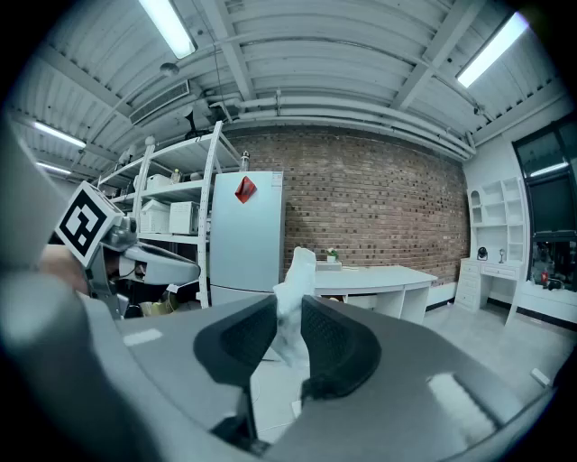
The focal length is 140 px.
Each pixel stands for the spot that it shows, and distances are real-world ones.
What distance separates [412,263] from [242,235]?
198.7 cm

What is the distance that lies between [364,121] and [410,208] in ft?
4.143

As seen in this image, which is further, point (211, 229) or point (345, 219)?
point (345, 219)

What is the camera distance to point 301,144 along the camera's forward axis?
1.531 meters

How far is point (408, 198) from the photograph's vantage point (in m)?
1.431

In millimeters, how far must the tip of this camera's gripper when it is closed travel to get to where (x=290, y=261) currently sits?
1397

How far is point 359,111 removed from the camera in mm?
1231

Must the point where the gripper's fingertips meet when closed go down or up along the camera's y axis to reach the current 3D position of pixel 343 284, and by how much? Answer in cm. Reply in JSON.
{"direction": "down", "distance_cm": 34.6}

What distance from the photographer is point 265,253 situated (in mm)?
884

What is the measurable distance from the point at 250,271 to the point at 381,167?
1.879 m

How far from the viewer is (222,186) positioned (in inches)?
35.88

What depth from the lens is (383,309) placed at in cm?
109.9

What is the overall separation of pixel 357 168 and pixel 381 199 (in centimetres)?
48.2

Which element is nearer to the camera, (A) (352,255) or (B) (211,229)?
(B) (211,229)

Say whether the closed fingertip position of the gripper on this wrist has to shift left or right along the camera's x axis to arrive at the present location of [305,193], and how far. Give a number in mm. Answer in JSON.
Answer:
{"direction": "right", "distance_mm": 151}

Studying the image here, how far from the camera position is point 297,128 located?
1.546 metres

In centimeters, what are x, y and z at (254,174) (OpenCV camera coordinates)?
(-26.5, -38.8, 90.3)

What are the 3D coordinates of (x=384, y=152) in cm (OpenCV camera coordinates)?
(122.9, -103.8, 147.2)

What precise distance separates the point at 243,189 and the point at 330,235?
1.008 metres

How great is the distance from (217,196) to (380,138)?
2.119 m

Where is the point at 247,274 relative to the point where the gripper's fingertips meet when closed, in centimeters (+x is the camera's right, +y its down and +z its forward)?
(-30.0, 25.5, 77.5)

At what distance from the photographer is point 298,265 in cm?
11.7

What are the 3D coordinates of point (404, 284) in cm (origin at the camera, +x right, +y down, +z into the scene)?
(89.3, 43.9, 86.4)

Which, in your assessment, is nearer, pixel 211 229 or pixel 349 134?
pixel 211 229

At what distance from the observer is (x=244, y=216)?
0.897 m
